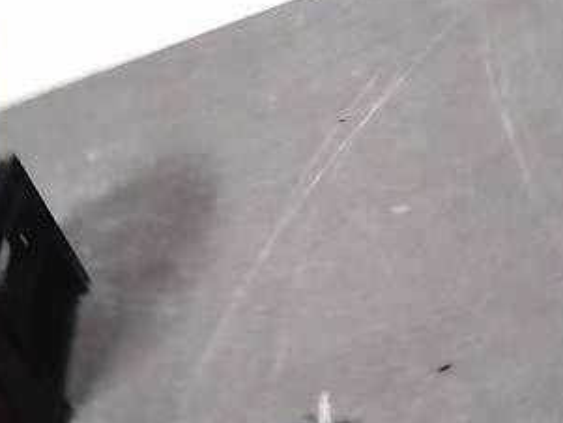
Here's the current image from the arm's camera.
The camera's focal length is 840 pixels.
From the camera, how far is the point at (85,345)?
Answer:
399 millimetres
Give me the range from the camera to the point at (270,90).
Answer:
596 millimetres
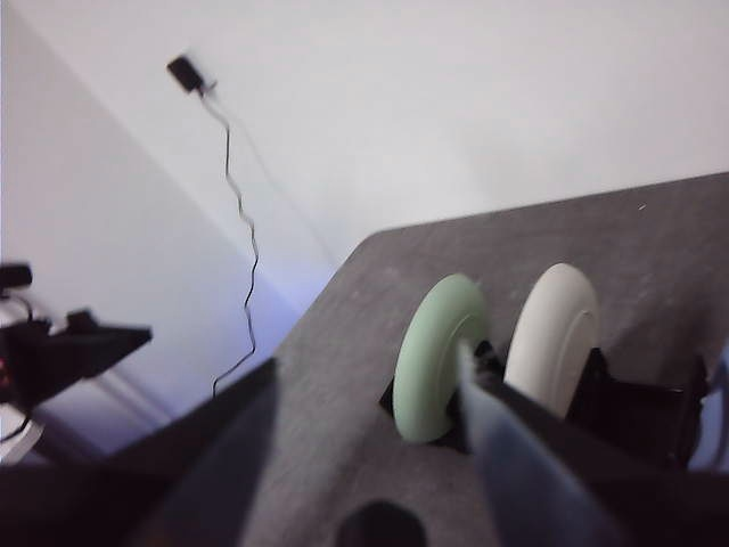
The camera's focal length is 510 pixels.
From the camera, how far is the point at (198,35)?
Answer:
1049 millimetres
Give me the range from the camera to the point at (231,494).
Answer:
98 millimetres
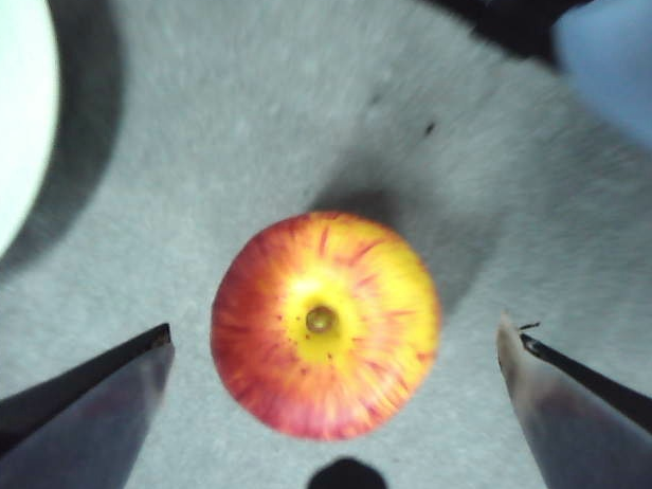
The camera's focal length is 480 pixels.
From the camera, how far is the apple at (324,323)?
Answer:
135 millimetres
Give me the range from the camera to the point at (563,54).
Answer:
154 millimetres
